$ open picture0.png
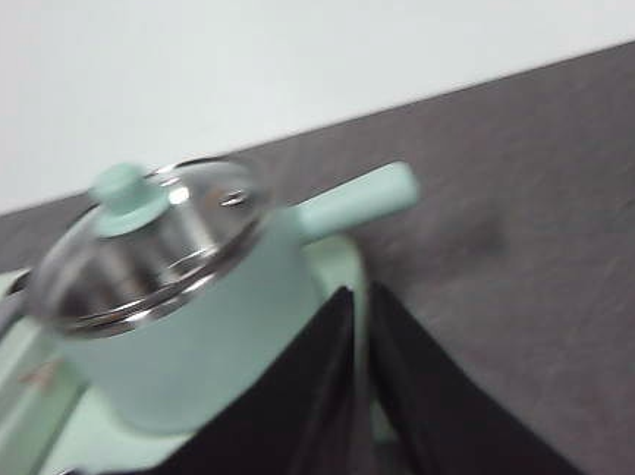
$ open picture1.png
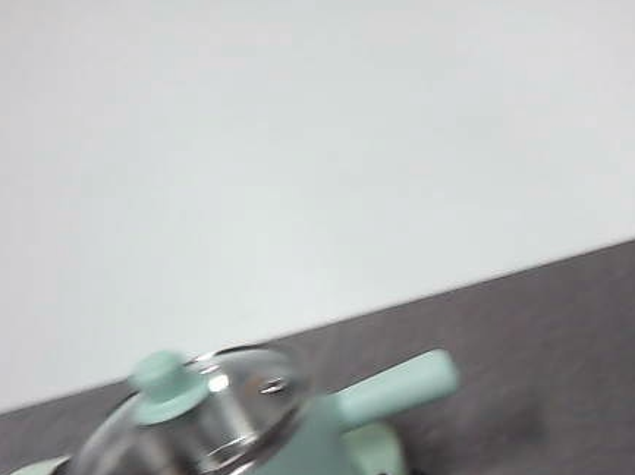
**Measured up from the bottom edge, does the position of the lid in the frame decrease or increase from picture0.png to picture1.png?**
decrease

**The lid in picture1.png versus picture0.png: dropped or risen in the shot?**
dropped

